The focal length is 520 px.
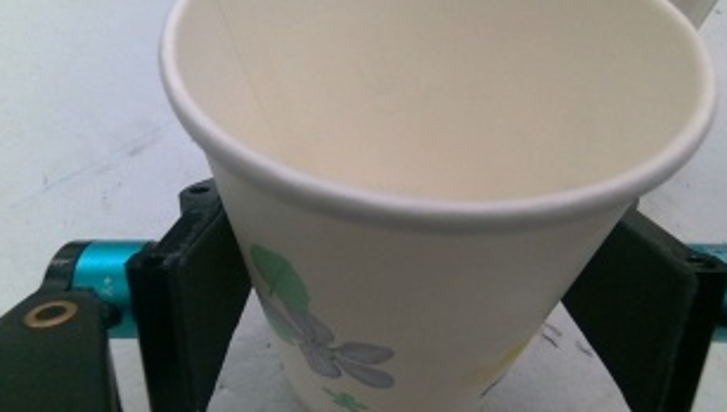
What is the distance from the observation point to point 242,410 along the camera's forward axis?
0.384 feet

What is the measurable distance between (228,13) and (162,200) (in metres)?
0.100

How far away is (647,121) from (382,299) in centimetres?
4.0

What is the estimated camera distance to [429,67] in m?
0.092

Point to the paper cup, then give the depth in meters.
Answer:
(422, 216), 0.043 meters

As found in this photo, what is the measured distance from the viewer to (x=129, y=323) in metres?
0.074

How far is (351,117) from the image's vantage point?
0.096 metres

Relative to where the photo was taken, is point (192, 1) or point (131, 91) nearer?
point (192, 1)

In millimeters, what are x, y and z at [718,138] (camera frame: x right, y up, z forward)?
(121, 23, 175)

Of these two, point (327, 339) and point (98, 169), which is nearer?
point (327, 339)

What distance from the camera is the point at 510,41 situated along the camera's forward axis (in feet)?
0.278

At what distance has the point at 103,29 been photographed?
8.72 inches

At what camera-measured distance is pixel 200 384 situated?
0.255ft

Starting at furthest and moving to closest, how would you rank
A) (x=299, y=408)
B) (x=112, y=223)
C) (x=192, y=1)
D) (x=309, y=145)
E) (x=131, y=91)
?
(x=131, y=91) > (x=112, y=223) > (x=299, y=408) > (x=309, y=145) > (x=192, y=1)

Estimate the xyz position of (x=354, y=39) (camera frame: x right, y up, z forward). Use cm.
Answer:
(-0.2, 2.9, 8.8)

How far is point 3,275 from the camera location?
0.140m

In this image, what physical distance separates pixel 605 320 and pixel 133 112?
167 mm
